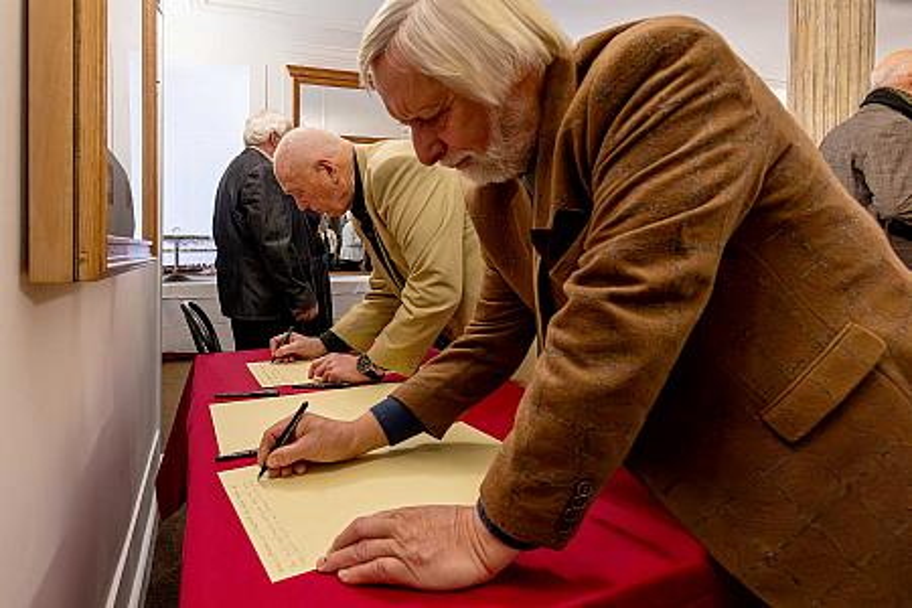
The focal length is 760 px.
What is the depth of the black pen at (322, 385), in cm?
157.0
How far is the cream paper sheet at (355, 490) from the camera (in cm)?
89.5
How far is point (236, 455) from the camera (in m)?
1.064
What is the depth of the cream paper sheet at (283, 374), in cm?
176.4
